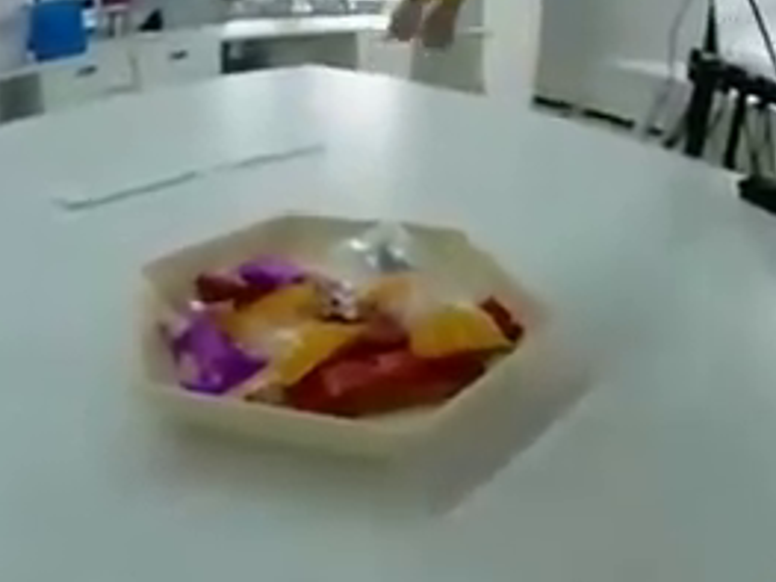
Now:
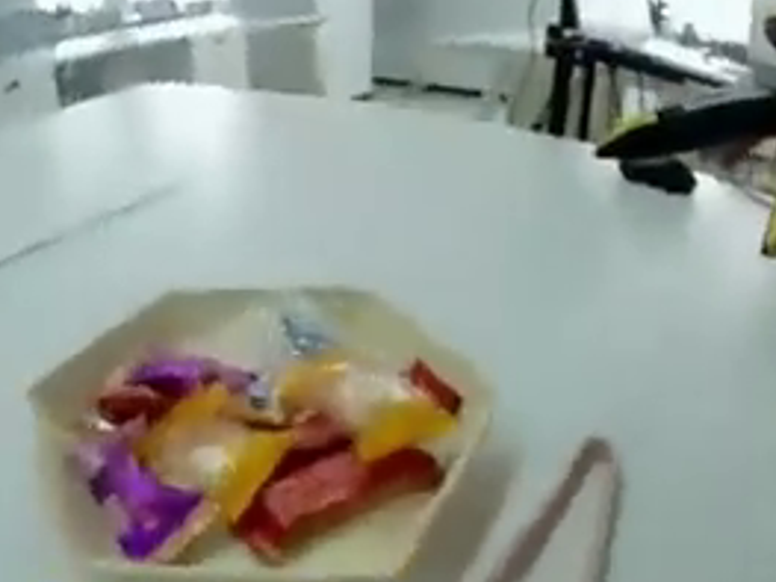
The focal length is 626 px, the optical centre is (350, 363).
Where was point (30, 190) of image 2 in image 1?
[180, 136]
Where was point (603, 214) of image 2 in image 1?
[715, 225]
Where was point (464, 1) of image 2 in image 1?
[630, 28]
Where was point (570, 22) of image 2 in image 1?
[711, 46]
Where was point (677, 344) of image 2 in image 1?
[754, 335]
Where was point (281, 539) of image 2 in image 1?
[330, 405]
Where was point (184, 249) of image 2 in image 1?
[310, 195]
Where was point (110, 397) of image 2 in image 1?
[207, 279]
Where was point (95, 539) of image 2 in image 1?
[165, 381]
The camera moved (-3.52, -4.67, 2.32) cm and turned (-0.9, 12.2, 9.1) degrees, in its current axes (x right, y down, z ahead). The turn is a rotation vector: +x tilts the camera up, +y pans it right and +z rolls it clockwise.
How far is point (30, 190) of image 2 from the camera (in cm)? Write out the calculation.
In image 1: (180, 136)
Lens distortion: too large to triangulate
Depth ≈ 63.0 cm
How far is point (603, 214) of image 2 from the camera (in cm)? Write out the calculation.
In image 1: (715, 225)
Lens distortion: too large to triangulate
Depth ≈ 55.7 cm
